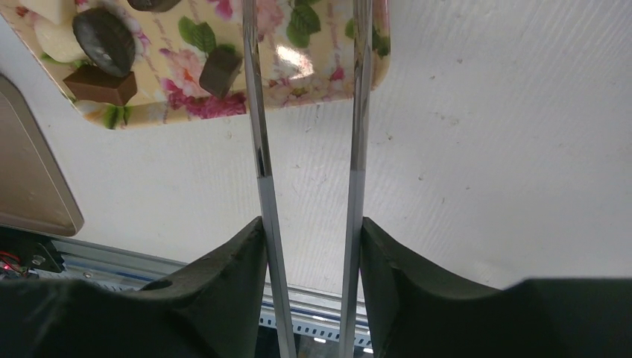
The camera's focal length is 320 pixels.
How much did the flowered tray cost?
Can't tell from the photo
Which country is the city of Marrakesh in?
Marrakesh is in Morocco.
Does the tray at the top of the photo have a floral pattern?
Yes, it is decorated with flowers and leaves.
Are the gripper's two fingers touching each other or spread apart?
Spread apart
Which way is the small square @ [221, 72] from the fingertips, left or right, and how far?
Estimate: 2.0 in left.
